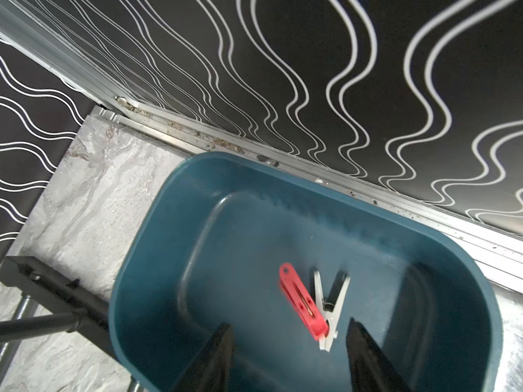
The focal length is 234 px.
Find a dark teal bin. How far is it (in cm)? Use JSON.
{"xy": [170, 202], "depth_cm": 20.7}
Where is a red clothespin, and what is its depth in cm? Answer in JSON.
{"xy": [303, 302], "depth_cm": 19.5}
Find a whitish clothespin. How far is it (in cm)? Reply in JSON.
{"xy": [338, 307], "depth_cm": 19.6}
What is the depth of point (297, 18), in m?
0.102
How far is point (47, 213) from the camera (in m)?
0.329
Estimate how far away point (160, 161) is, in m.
0.297
